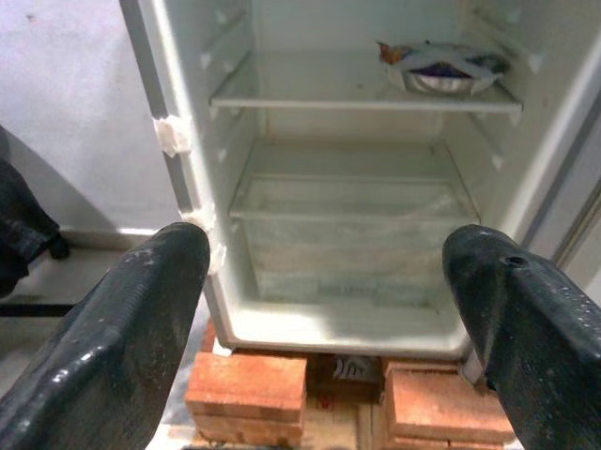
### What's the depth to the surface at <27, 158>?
953 mm

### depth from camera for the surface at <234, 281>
631 mm

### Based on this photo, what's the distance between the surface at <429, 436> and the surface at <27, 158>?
1105 mm

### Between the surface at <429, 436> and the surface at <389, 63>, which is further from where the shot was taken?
the surface at <429, 436>

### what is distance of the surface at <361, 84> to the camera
505 mm

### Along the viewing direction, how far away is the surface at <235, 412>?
655 mm

